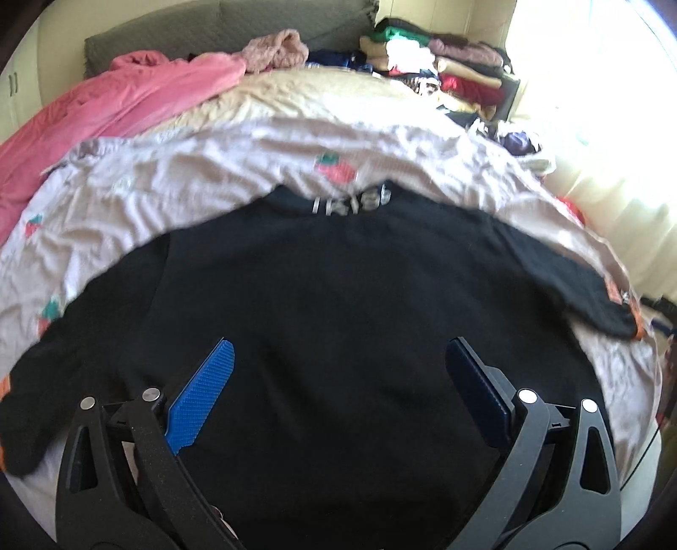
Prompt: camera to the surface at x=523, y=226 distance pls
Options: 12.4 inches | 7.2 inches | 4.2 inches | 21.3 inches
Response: 12.4 inches

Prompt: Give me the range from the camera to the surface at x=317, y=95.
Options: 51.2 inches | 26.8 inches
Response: 26.8 inches

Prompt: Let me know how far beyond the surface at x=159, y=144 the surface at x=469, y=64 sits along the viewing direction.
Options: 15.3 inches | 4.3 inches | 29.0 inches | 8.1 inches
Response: 29.0 inches

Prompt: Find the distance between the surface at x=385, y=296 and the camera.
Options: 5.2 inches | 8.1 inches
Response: 8.1 inches

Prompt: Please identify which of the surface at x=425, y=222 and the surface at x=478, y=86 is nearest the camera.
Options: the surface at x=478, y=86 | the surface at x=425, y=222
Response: the surface at x=425, y=222

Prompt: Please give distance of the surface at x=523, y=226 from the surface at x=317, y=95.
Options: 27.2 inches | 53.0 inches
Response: 27.2 inches

